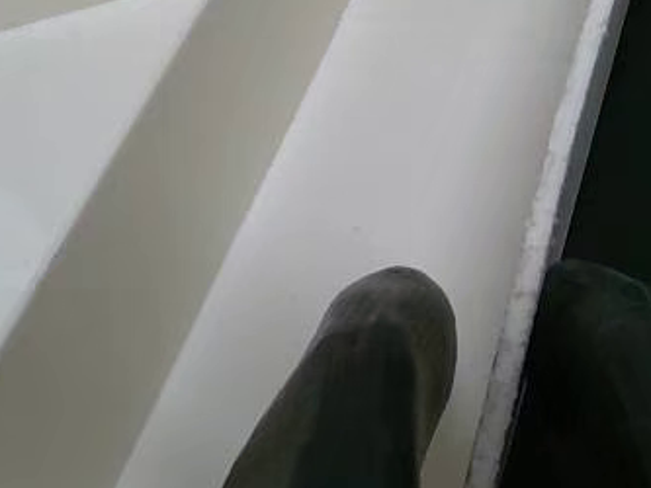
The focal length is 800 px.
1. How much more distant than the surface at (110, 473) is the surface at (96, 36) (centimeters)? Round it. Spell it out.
Eight centimetres.
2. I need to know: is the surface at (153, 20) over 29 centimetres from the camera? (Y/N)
N.
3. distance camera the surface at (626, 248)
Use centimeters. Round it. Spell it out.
Fifteen centimetres.
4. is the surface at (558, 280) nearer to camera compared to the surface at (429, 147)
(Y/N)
Y.
